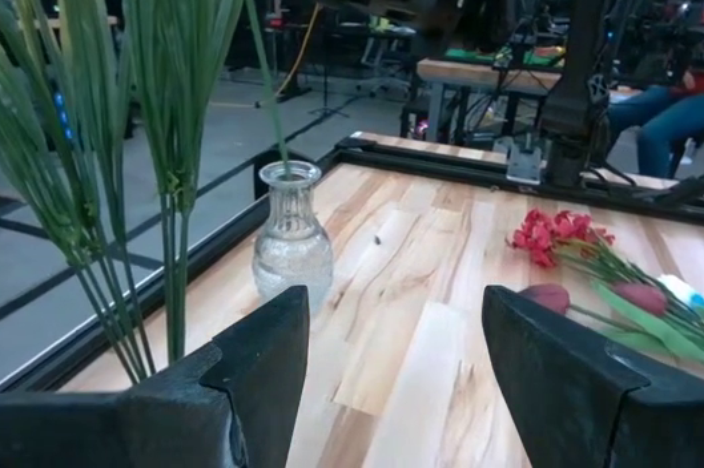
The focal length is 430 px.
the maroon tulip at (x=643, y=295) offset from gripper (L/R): right by 26.9 cm
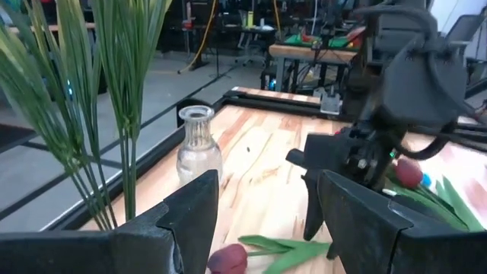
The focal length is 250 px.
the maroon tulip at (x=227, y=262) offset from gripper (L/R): left by 3.1 cm
